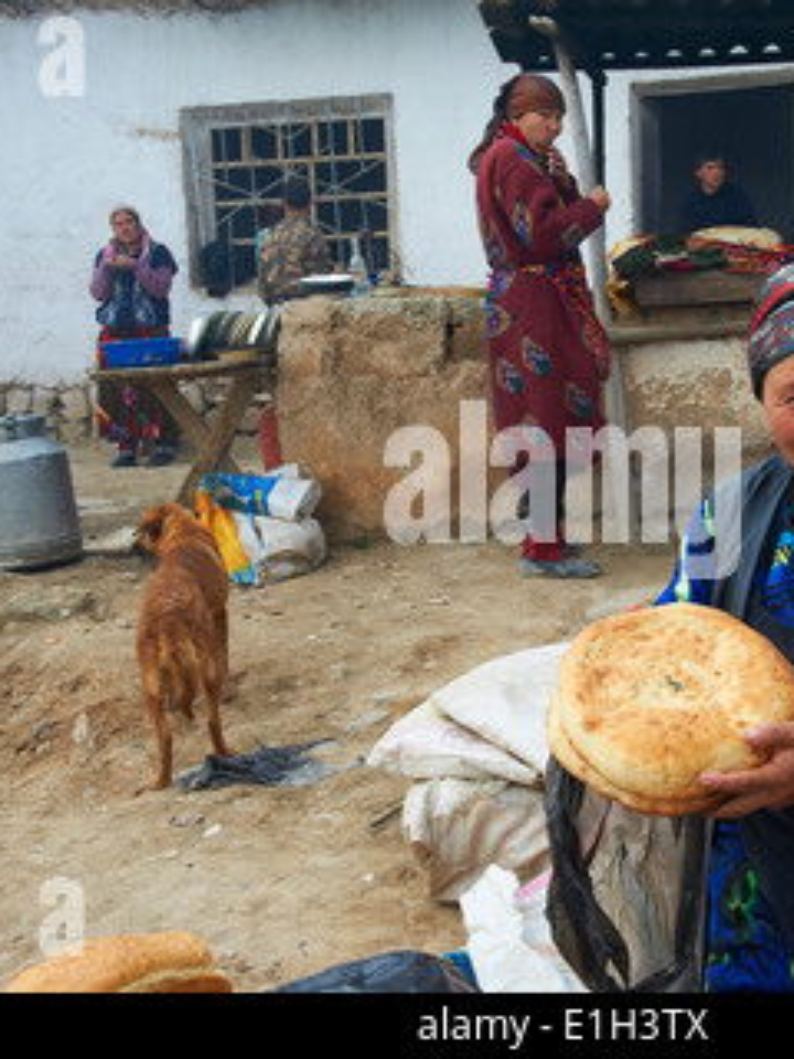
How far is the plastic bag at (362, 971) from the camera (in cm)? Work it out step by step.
Opposite edges: (272, 989), (478, 988)
Physical span ≈ 26.9 cm
Apparent span = √((478 - 272)² + (989 - 988)²) = 206 px
Focal length ≈ 1180 px
Depth = focal length × physical span / apparent span = 1180 × 26.9 / 206 = 154.1 cm
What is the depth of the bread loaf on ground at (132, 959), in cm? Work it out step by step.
Opposite edges: (2, 987), (232, 984)
Physical span ≈ 29.9 cm
Apparent span = √((232 - 2)² + (987 - 984)²) = 230 px
Depth = focal length × physical span / apparent span = 1180 × 29.9 / 230 = 153.4 cm
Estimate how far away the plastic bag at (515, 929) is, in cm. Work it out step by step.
Opposite edges: (497, 865), (497, 992)
Physical span ≈ 22.1 cm
Apparent span = 992 - 865 = 127 px
Depth = focal length × physical span / apparent span = 1180 × 22.1 / 127 = 205.3 cm
